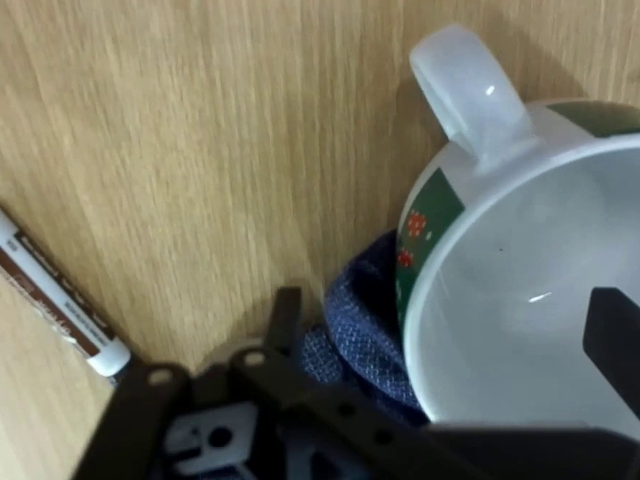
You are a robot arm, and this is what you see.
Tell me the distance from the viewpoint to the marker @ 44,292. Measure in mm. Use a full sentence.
In this image, the depth of the marker @ 44,292 is roughly 230 mm.
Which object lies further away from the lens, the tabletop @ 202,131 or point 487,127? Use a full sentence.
Between the tabletop @ 202,131 and point 487,127, the object deeper in the scene is the tabletop @ 202,131.
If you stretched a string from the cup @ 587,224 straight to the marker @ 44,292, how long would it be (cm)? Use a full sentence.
The direct distance between the cup @ 587,224 and the marker @ 44,292 works out to 22.9 cm.
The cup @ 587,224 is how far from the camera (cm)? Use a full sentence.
The distance from the camera to the cup @ 587,224 is 21.3 cm.
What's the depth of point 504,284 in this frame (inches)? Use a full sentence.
In this image, the depth of point 504,284 is roughly 8.7 in.
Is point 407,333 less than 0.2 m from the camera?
Yes
